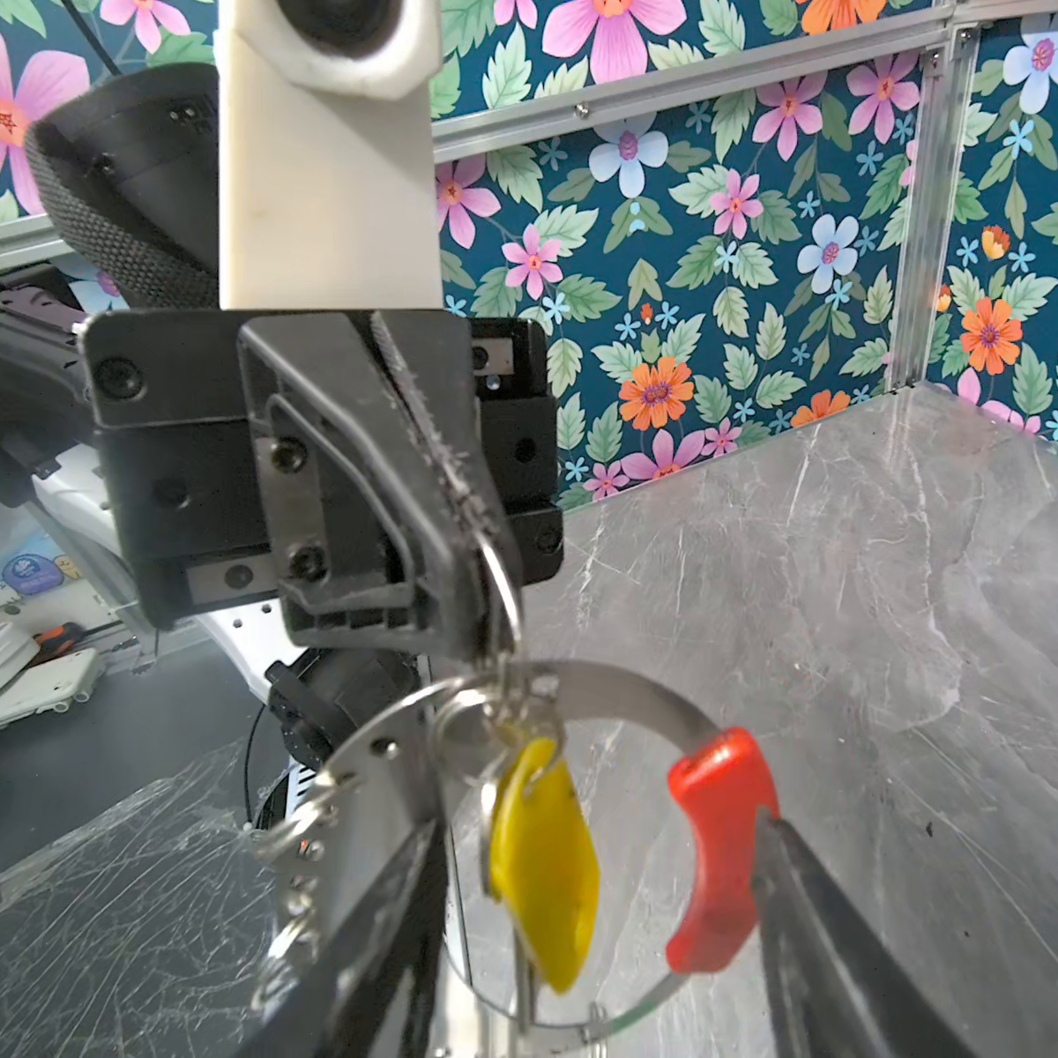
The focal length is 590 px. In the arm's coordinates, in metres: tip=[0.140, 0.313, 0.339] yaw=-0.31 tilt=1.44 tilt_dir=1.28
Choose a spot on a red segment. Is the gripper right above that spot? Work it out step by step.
Red segment: at (718, 843)
Spot straight below the gripper: (591, 849)
Gap right in the image ≈ 0.020 m
Gap up in the image ≈ 0.003 m
Image right, in the arm's axes = (cos(yaw), sin(yaw)) = (cos(-0.31), sin(-0.31)) = (0.952, -0.305)
Image up, in the arm's axes = (-sin(yaw), cos(yaw)) = (0.305, 0.952)
Move = gap right × image right + gap up × image up = 0.020 × (0.952, -0.305) + 0.003 × (0.305, 0.952) = (0.020, -0.003) m
Target = tip + move = (0.140, 0.313) + (0.020, -0.003) = (0.160, 0.310) m
Length of the move = √(0.020² + (-0.003)²) = 0.02022 m
Lined up (within 0.02 m)? 0.02022 ≥ 0.02, so no
